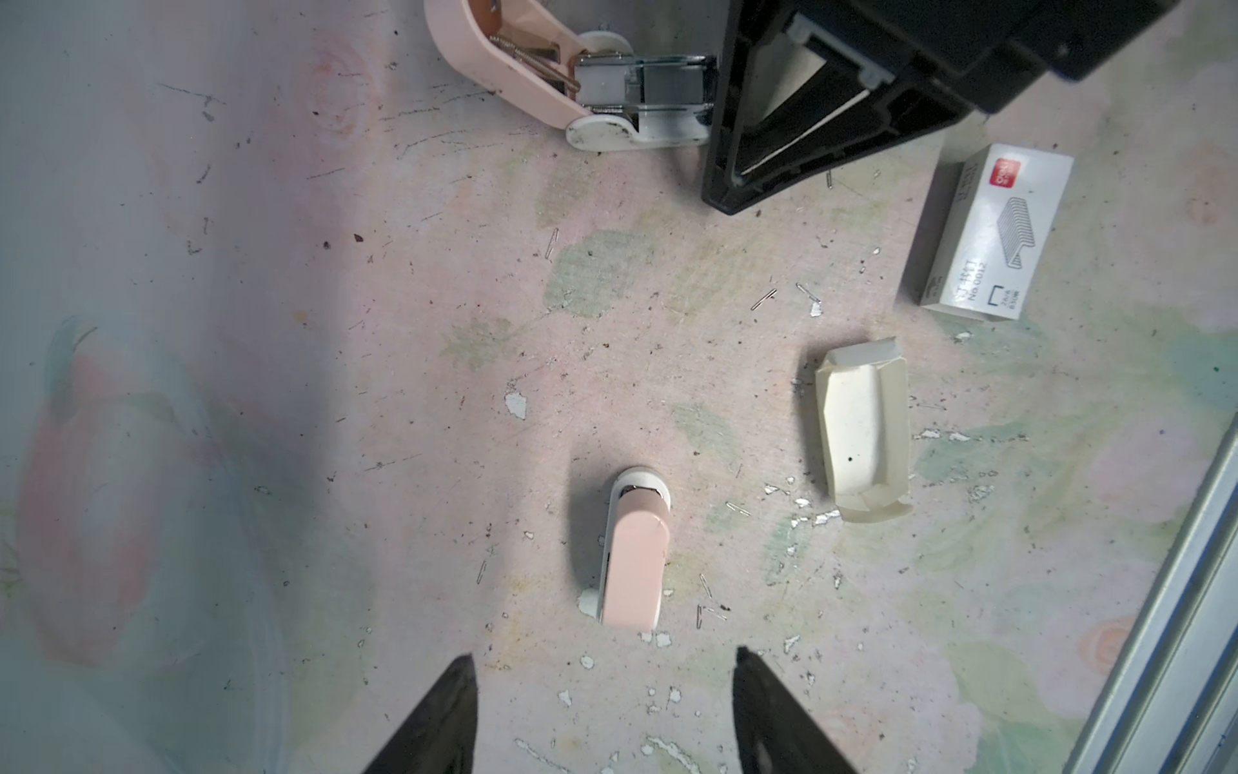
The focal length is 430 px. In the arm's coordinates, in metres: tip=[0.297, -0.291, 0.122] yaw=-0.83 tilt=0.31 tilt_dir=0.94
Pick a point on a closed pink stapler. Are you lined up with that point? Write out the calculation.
Closed pink stapler: at (636, 553)
Where the gripper would land: (612, 514)
Error right in the picture ~ 0.010 m
Error up in the picture ~ -0.014 m
Picture right, in the arm's axes = (cos(yaw), sin(yaw)) = (cos(-0.83), sin(-0.83)) = (0.675, -0.738)
Picture up, in the arm's axes = (-sin(yaw), cos(yaw)) = (0.738, 0.675)
Move = error right * picture right + error up * picture up = 0.010 * (0.675, -0.738) + (-0.014) * (0.738, 0.675) = (-0.004, -0.017) m
New position = tip + move = (0.297, -0.291) + (-0.004, -0.017) = (0.293, -0.308) m
Length of the move = sqrt((-0.004)**2 + (-0.017)**2) = 0.017 m
Lined up (within 0.02 m)? 0.017 < 0.02, so yes
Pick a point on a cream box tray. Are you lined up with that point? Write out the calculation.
Cream box tray: at (864, 429)
Where the gripper would land: (612, 514)
Error right in the picture ~ 0.107 m
Error up in the picture ~ 0.031 m
Picture right, in the arm's axes = (cos(yaw), sin(yaw)) = (cos(-0.83), sin(-0.83)) = (0.675, -0.738)
Picture up, in the arm's axes = (-sin(yaw), cos(yaw)) = (0.738, 0.675)
Move = error right * picture right + error up * picture up = 0.107 * (0.675, -0.738) + 0.031 * (0.738, 0.675) = (0.095, -0.058) m
New position = tip + move = (0.297, -0.291) + (0.095, -0.058) = (0.392, -0.349) m
Length of the move = sqrt(0.095**2 + (-0.058)**2) = 0.111 m
Lined up (within 0.02 m)? 0.111 >= 0.02, so no
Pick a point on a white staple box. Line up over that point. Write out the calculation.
White staple box: at (992, 231)
Where the gripper would land: (612, 514)
Error right in the picture ~ 0.141 m
Error up in the picture ~ 0.104 m
Picture right, in the arm's axes = (cos(yaw), sin(yaw)) = (cos(-0.83), sin(-0.83)) = (0.675, -0.738)
Picture up, in the arm's axes = (-sin(yaw), cos(yaw)) = (0.738, 0.675)
Move = error right * picture right + error up * picture up = 0.141 * (0.675, -0.738) + 0.104 * (0.738, 0.675) = (0.172, -0.034) m
New position = tip + move = (0.297, -0.291) + (0.172, -0.034) = (0.469, -0.325) m
Length of the move = sqrt(0.172**2 + (-0.034)**2) = 0.175 m
Lined up already (within 0.02 m)? 0.175 >= 0.02, so no
